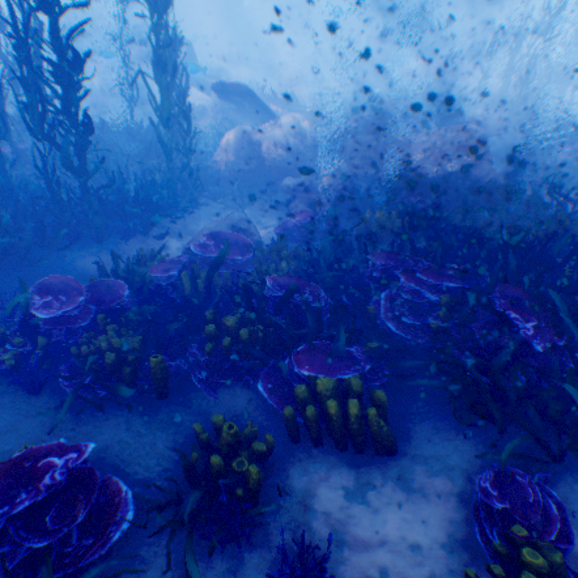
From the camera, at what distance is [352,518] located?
3.95 m

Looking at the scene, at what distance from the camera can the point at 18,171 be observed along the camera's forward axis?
35.2ft

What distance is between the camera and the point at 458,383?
4046mm

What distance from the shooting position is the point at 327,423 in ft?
14.8

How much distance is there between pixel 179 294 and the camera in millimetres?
7292

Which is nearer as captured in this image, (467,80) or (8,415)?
(8,415)

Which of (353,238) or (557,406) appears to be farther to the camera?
(353,238)

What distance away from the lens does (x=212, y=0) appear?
36851 mm

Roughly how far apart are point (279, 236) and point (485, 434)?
692 cm

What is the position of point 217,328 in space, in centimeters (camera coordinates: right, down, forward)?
(-113, 65, 645)

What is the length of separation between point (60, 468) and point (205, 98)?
2465cm

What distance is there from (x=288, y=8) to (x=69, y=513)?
5580cm

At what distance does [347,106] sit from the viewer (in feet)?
89.2

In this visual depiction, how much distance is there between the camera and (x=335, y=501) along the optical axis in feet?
13.5

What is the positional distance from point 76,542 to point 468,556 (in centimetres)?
341

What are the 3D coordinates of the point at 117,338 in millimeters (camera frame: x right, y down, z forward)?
(-2311, 673, 5429)

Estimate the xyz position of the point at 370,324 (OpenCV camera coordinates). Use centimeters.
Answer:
(119, 56, 627)

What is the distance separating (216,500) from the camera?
408 cm

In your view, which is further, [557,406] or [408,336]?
[408,336]

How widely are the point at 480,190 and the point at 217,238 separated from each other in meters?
8.00

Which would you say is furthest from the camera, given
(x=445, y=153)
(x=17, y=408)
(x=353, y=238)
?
(x=445, y=153)

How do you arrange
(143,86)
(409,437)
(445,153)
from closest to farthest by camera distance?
(409,437) < (445,153) < (143,86)

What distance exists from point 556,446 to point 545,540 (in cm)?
108
